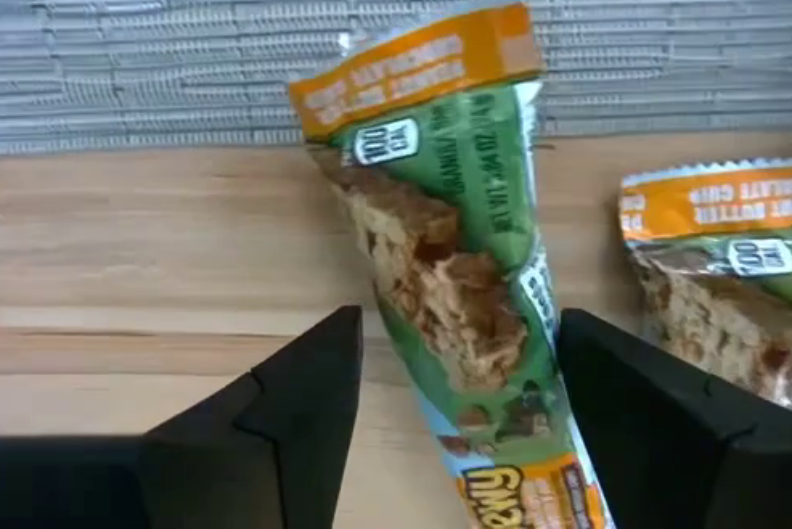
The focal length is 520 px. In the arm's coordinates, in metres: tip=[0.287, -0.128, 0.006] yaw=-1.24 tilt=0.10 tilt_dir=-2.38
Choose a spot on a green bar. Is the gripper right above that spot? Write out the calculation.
Green bar: pixel (457, 312)
Where the gripper would land: (469, 334)
Offset right in the picture ≈ -0.004 m
Offset up in the picture ≈ 0.015 m
Picture right, in the arm's axes = (cos(yaw), sin(yaw)) = (cos(-1.24), sin(-1.24)) = (0.325, -0.946)
Picture up, in the arm's axes = (-sin(yaw), cos(yaw)) = (0.946, 0.325)
Move = offset right × picture right + offset up × picture up = -0.004 × (0.325, -0.946) + 0.015 × (0.946, 0.325) = (0.013, 0.009) m
New position = tip + move = (0.287, -0.128) + (0.013, 0.009) = (0.300, -0.119) m
Length of the move = √(0.013² + 0.009²) = 0.016 m
Lined up (within 0.02 m)? 0.016 < 0.02, so yes
